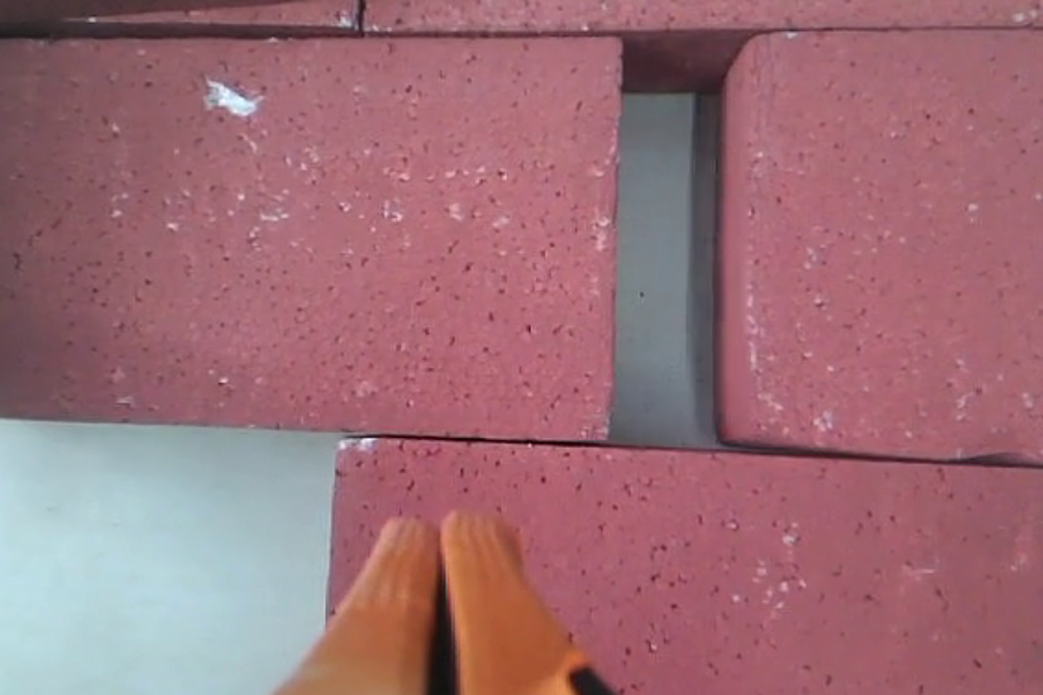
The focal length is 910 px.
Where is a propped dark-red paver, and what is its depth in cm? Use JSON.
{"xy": [818, 620], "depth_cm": 24.1}
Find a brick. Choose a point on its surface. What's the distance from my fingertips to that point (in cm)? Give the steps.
Where the fingertips would meet: pixel (444, 584), depth ~ 12.0 cm
Brick: pixel (881, 261), depth ~ 24.9 cm
Ahead = object depth - fingertip depth = 24.9 - 12.0 = 12.9 cm
Right of the fingertips ~ 11.8 cm
Down from the fingertips ~ -5.4 cm
Distance = sqrt(ahead**2 + right**2 + down**2) = sqrt(12.9**2 + 11.8**2 + (-5.4)**2) = 18.3 cm
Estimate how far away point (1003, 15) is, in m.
0.251
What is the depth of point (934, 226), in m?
0.248
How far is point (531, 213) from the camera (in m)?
0.263
